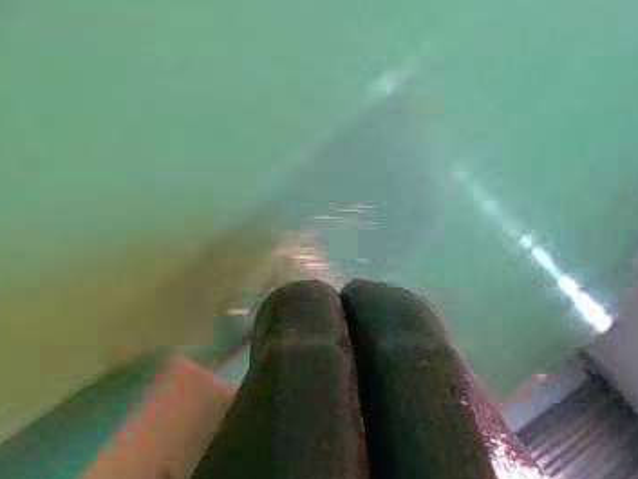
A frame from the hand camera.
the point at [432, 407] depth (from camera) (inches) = 2.6
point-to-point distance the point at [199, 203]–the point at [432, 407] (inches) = 1.3
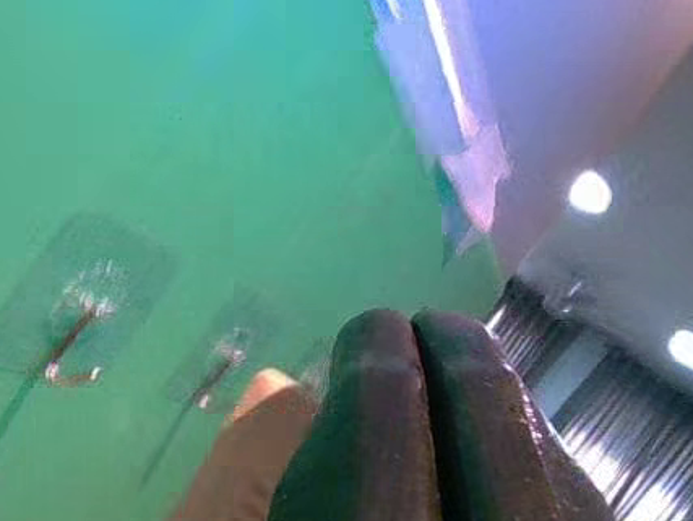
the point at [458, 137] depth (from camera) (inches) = 12.6
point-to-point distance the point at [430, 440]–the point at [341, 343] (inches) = 0.8
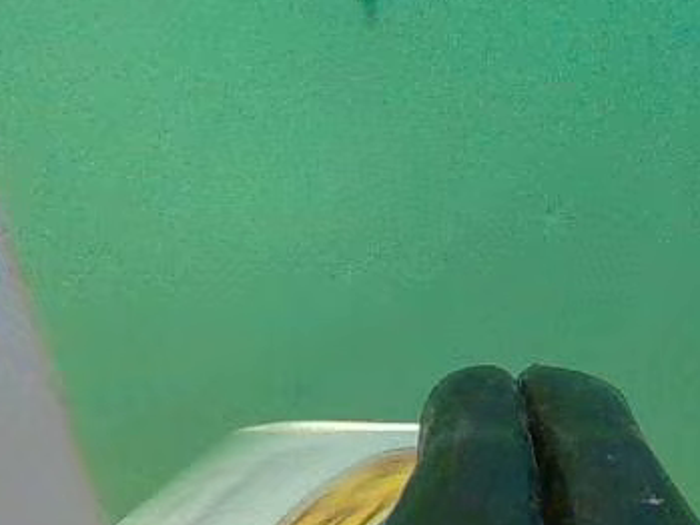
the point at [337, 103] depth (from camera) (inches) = 7.4
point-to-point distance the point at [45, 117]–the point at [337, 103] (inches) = 2.6
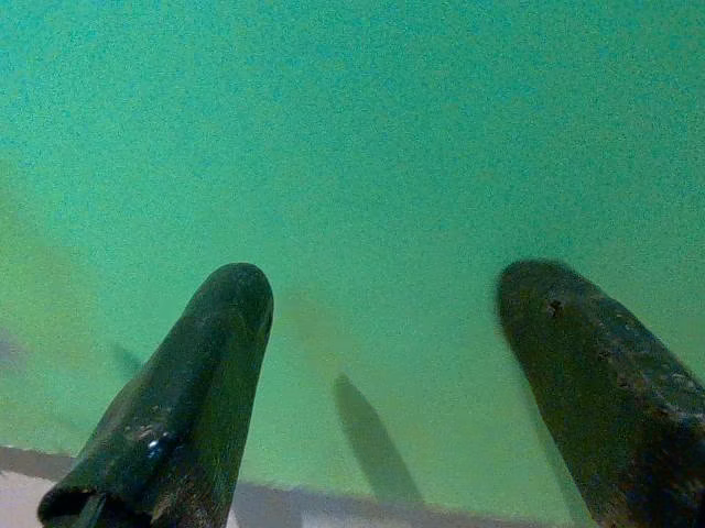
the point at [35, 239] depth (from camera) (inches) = 5.7
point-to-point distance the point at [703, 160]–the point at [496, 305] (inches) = 2.0
